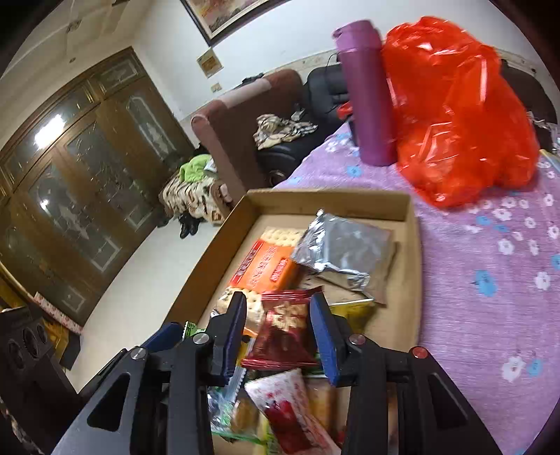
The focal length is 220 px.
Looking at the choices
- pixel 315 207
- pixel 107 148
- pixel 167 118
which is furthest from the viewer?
pixel 167 118

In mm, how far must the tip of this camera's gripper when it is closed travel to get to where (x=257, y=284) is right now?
66

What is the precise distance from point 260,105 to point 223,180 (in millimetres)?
566

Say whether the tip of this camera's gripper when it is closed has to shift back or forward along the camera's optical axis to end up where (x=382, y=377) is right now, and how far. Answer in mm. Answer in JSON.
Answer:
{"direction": "back", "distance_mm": 75}

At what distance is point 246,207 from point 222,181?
1.207 meters

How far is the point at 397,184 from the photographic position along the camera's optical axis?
0.241 metres

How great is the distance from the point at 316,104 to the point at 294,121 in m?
0.234

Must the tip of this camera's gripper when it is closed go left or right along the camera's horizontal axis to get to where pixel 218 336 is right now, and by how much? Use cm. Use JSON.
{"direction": "left", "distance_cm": 2.5}

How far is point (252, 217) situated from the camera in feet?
0.957

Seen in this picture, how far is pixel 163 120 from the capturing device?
2.427m

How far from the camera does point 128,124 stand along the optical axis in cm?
205.7

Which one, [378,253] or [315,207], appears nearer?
[378,253]

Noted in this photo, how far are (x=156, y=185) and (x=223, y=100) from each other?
6.973ft

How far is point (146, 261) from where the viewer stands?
213.6 centimetres

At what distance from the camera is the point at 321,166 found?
33.4 centimetres

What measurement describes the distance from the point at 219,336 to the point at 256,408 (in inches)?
3.26

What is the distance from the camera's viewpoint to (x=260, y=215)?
29.8 centimetres

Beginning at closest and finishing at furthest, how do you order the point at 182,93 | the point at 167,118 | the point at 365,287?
the point at 365,287
the point at 182,93
the point at 167,118

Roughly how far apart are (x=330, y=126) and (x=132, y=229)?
2661mm

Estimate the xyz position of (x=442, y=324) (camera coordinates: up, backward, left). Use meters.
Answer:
(-0.066, -0.124, -0.133)

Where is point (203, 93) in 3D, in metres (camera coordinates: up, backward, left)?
(1.800, -2.051, 0.891)

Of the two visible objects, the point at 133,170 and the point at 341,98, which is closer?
the point at 341,98

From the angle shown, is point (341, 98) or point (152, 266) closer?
point (341, 98)

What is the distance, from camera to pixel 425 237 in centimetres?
18.0

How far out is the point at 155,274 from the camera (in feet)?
6.086

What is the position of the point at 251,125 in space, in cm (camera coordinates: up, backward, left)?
(71.9, -118.3, 15.2)

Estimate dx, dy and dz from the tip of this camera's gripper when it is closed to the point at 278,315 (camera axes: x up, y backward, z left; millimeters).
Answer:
(-14, -12, 0)
